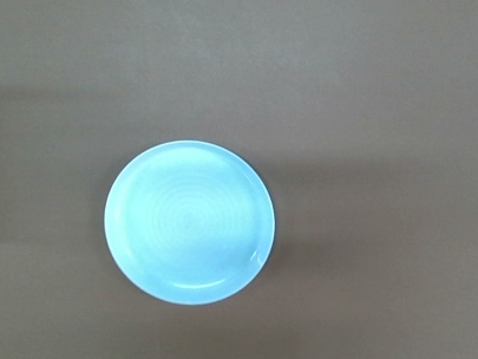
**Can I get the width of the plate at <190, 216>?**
18.9 cm

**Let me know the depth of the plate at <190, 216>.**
51.3 cm

